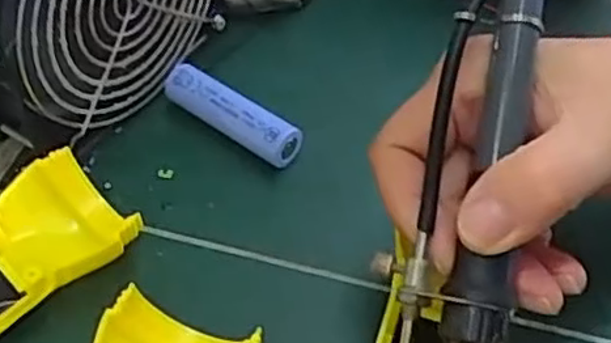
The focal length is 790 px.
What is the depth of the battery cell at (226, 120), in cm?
33.8
